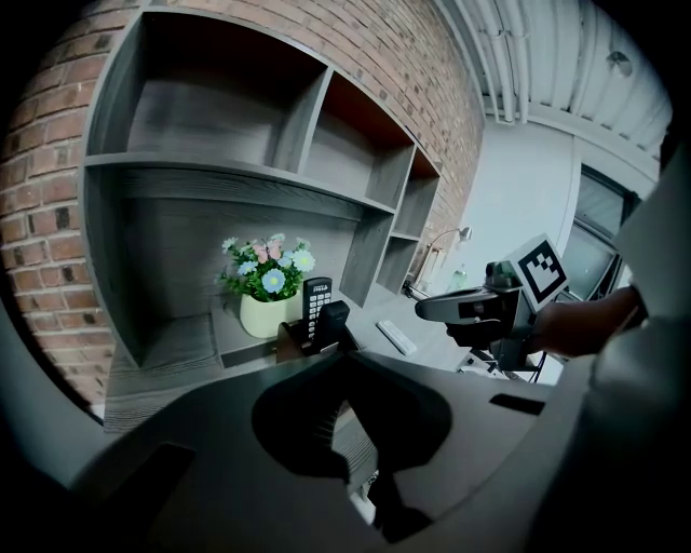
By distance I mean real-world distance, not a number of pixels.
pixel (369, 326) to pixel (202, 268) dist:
47 centimetres
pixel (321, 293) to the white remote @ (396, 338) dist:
30 centimetres
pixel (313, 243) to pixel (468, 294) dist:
40 centimetres
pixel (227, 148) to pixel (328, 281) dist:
33 centimetres
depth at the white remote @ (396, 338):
44 centimetres
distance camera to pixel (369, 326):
49 centimetres
